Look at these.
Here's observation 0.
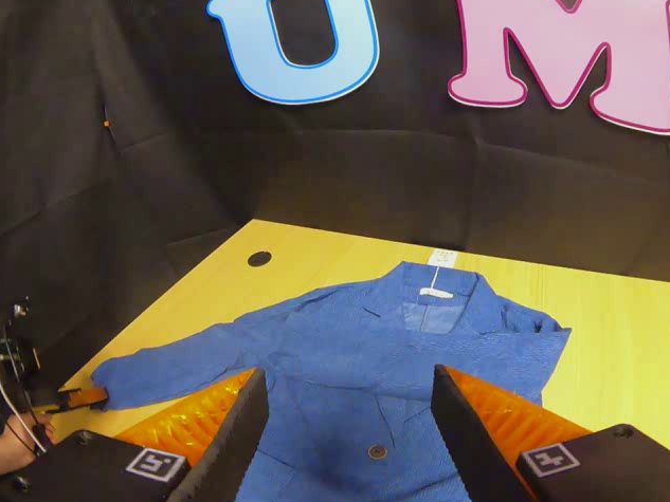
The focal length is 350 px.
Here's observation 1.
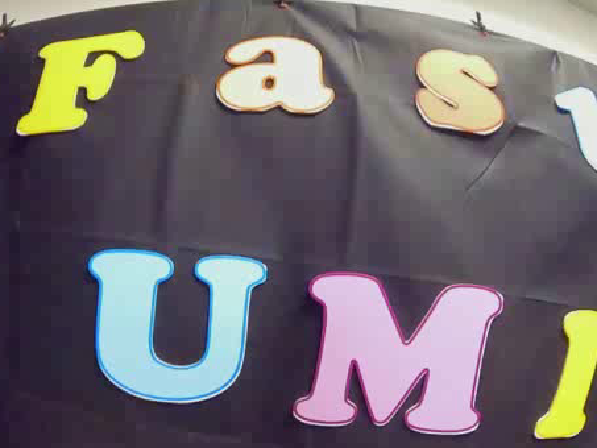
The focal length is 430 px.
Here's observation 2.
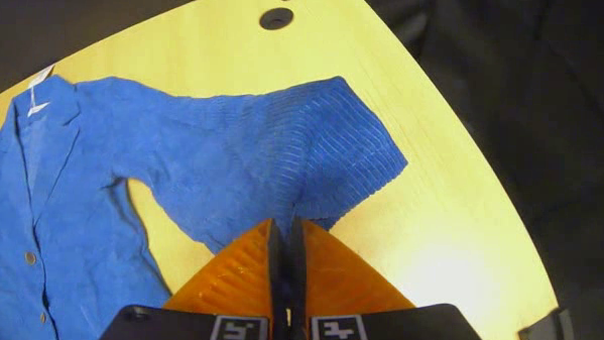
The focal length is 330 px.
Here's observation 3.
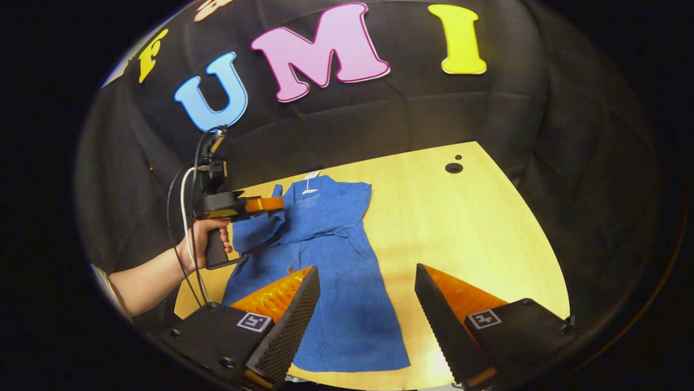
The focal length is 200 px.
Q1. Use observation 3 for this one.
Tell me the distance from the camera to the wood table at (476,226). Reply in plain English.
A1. The estimated depth of the wood table at (476,226) from the camera is 34.8 cm.

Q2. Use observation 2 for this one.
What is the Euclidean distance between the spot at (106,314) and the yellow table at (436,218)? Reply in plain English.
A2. The 3D distance between the spot at (106,314) and the yellow table at (436,218) comes to 35.1 cm.

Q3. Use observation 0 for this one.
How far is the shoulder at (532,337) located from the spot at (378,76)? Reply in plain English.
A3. The straight-line distance between the shoulder at (532,337) and the spot at (378,76) is 50.4 cm.

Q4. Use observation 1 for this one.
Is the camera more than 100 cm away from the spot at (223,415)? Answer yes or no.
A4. no

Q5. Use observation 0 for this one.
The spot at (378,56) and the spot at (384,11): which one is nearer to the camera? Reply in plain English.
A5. When the spot at (378,56) and the spot at (384,11) are compared by distance to the camera, the closer is the spot at (384,11).

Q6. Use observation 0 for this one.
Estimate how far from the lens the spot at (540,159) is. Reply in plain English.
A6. The spot at (540,159) is at a depth of 42.9 cm.

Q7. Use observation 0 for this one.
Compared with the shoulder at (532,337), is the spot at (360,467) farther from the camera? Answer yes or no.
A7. no

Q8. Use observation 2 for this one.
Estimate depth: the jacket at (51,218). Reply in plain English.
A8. The range from the camera to the jacket at (51,218) is 33.2 cm.

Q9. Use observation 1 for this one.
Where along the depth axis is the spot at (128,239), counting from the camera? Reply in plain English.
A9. From the lens, the spot at (128,239) is about 73.3 cm away.

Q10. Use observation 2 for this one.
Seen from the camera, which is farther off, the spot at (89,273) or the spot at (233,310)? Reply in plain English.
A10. From the camera's viewpoint, the farther of the spot at (89,273) and the spot at (233,310) is the spot at (89,273).

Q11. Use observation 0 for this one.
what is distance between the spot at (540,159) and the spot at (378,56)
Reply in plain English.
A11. Taking depth into account, the spot at (540,159) and the spot at (378,56) are 30.5 cm apart.

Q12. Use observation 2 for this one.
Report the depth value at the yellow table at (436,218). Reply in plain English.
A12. Along the camera's viewing axis, the yellow table at (436,218) is 27.5 cm out.

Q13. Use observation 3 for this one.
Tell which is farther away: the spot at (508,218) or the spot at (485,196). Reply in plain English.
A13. Of the two, the spot at (508,218) and the spot at (485,196), the farther is the spot at (485,196).

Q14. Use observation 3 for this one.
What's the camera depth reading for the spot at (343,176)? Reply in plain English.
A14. The z-distance from the camera to the spot at (343,176) is 68.6 cm.

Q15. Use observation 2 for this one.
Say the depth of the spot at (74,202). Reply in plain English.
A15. Measured from the camera, the spot at (74,202) is 33.4 cm away.

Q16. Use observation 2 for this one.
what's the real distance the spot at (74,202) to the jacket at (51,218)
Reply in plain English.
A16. Straight-line distance, the spot at (74,202) to the jacket at (51,218): 5.2 cm.

